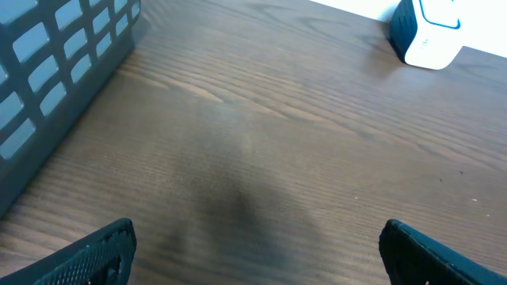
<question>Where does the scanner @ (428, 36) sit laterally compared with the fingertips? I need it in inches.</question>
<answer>10.3 inches to the right.</answer>
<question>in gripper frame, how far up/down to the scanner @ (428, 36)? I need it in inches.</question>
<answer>1.9 inches up.</answer>
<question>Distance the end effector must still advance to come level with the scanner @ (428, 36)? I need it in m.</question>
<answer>0.349 metres.</answer>
